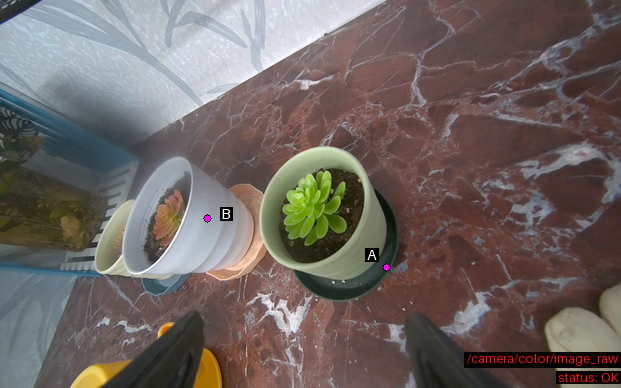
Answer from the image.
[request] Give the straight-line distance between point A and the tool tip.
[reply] roughly 14.4 centimetres
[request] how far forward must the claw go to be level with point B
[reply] roughly 13.6 centimetres
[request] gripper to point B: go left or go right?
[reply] left
